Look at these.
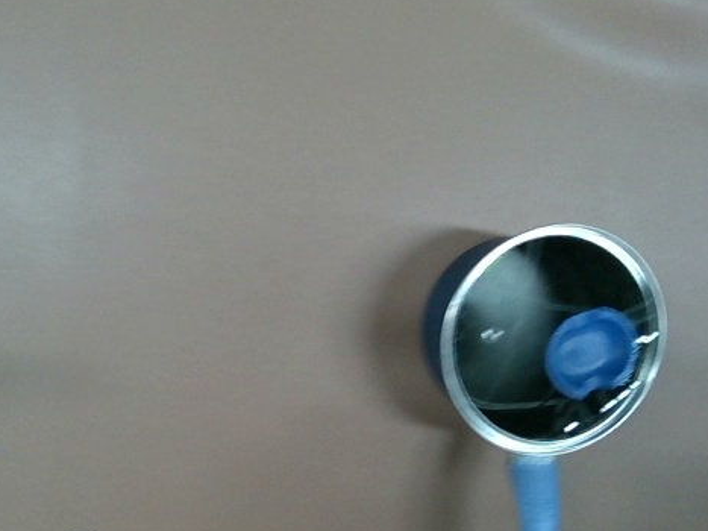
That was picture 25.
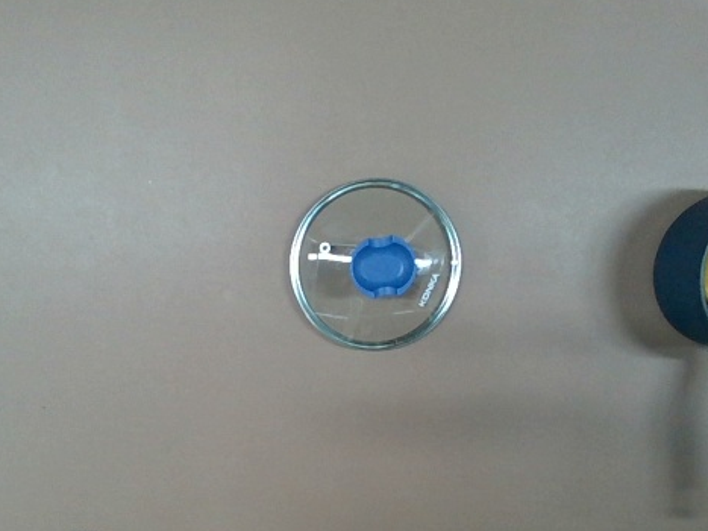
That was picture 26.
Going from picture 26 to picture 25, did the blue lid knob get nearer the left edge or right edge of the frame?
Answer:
right edge
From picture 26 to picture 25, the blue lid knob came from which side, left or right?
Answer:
left
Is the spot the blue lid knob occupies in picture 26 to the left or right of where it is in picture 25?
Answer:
left
